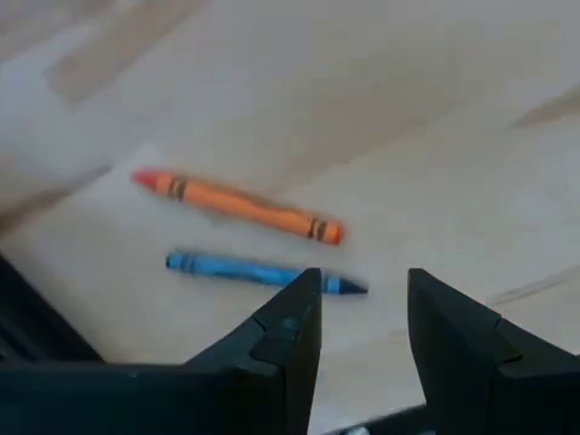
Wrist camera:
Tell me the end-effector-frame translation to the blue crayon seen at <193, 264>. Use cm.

7.5 cm to the left, then 2.6 cm down, then 6.8 cm forward.

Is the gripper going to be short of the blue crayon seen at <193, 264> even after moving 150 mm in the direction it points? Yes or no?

No.

